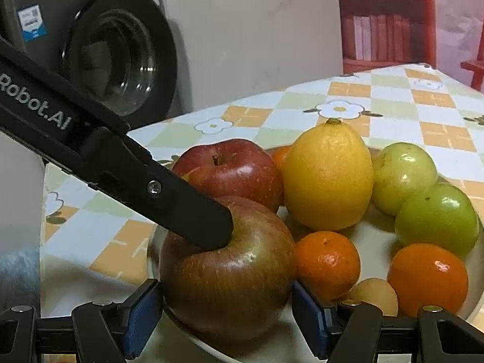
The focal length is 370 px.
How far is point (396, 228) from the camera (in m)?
0.191
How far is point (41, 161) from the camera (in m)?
0.906
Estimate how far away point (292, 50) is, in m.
1.091
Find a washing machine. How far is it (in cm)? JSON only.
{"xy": [83, 12], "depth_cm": 82.5}
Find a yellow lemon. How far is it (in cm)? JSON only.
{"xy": [328, 173], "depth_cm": 19.4}
